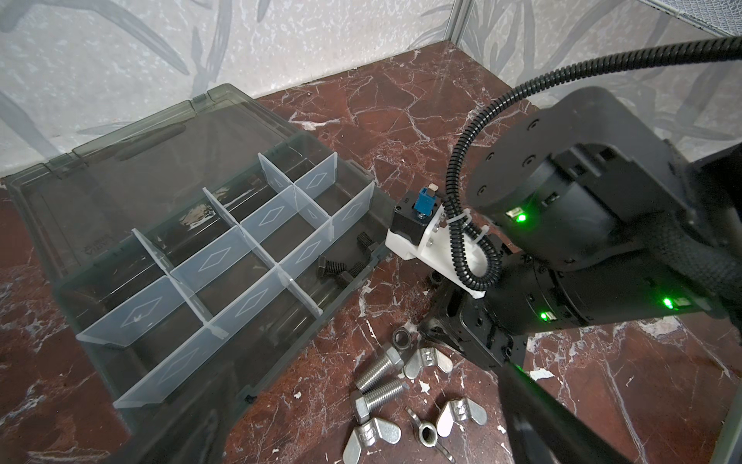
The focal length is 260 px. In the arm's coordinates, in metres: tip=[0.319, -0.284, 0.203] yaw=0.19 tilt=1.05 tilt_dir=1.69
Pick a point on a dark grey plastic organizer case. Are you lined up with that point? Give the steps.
Dark grey plastic organizer case: pixel (179, 248)
Going straight down, the gripper lands at: (345, 402)
Offset right in the image ~ -0.201 m
Offset up in the image ~ 0.143 m
Image right, in the arm's axes = (cos(yaw), sin(yaw)) = (cos(0.19), sin(0.19)) = (0.982, 0.189)
Image up, in the arm's axes = (-sin(yaw), cos(yaw)) = (-0.189, 0.982)
Move = offset right * image right + offset up * image up = -0.201 * (0.982, 0.189) + 0.143 * (-0.189, 0.982) = (-0.224, 0.102) m
New position = tip + move = (0.319, -0.284) + (-0.224, 0.102) = (0.095, -0.182) m
Distance to move = sqrt((-0.224)**2 + 0.102**2) = 0.246 m
Lined up (within 0.02 m)? 0.246 >= 0.02, so no
